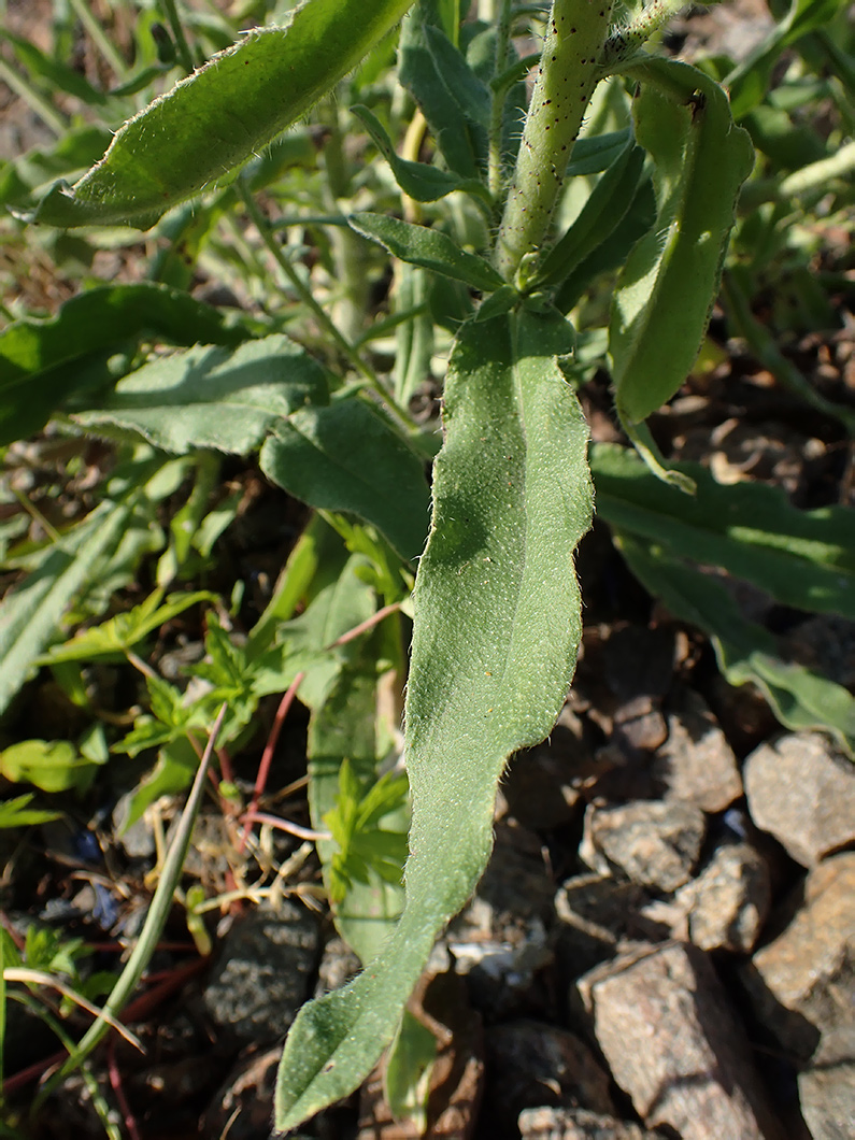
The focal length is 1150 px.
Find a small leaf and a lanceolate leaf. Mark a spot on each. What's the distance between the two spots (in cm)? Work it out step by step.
Small leaf: at (678, 232), depth: about 14.9 cm
Lanceolate leaf: at (470, 665), depth: about 13.7 cm
Gap across the image: about 6.1 cm
Depth gap = 14.9 - 13.7 = 1.2 cm
Total distance = sqrt(gap across the image^2 + depth gap^2) = sqrt(6.1^2 + 1.2^2) = 6.2 cm
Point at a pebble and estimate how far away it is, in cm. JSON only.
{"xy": [264, 972], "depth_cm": 18.1}
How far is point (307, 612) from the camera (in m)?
0.209
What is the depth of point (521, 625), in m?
0.138
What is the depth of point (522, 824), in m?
0.200
